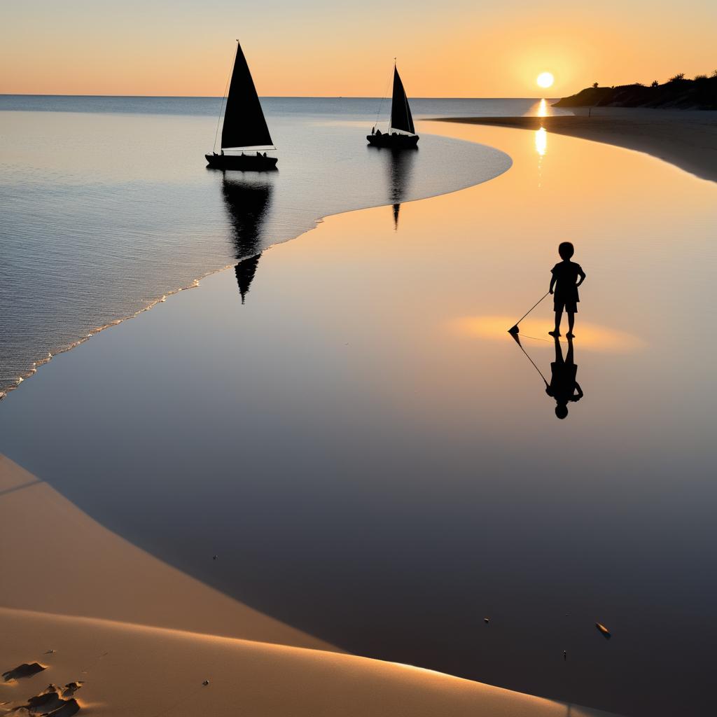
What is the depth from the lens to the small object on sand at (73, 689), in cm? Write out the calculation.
Opposite edges: (61, 692), (82, 684)
Actual size across the view ≈ 14.5 cm
Size in pixels = √((82 - 61)² + (692 - 684)²) = 22 px
Focal length ≈ 720 px
Depth = focal length × actual size / size in pixels = 720 × 14.5 / 22 = 474.5 cm
